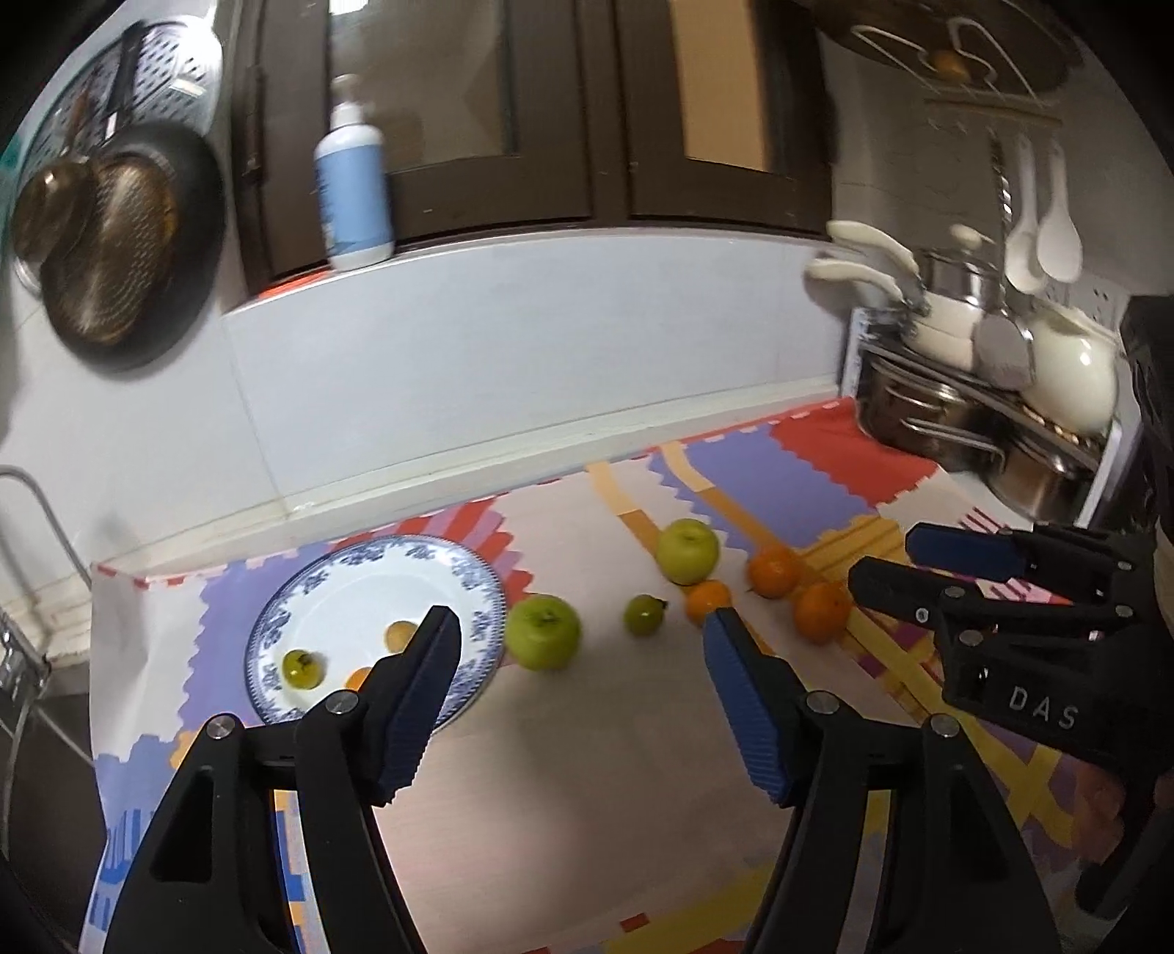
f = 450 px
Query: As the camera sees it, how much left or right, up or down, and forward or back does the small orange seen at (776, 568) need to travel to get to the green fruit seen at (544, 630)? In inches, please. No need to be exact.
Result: left: 6 inches; down: 1 inch; back: 2 inches
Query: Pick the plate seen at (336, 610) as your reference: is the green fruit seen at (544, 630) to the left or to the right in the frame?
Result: right
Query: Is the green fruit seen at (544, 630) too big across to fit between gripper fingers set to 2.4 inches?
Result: no
